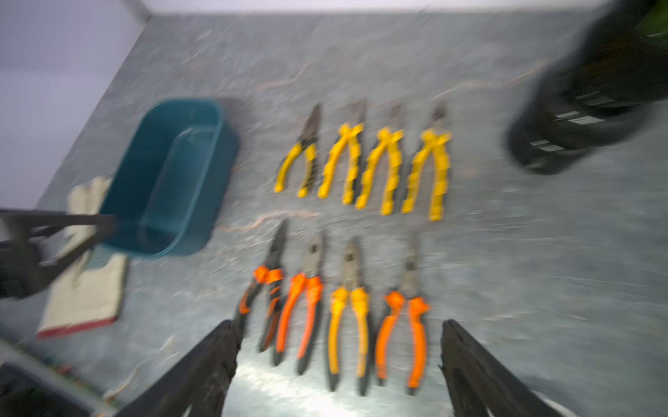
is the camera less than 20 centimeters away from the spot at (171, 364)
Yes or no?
no
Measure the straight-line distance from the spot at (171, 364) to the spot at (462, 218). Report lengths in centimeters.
44.6 centimeters or so.
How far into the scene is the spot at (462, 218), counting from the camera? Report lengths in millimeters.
318 millimeters from the camera.
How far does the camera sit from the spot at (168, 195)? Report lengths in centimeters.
Maybe 41.9 centimeters.
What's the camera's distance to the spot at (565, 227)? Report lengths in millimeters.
Roughly 293 millimeters.
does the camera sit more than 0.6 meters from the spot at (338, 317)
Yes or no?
no
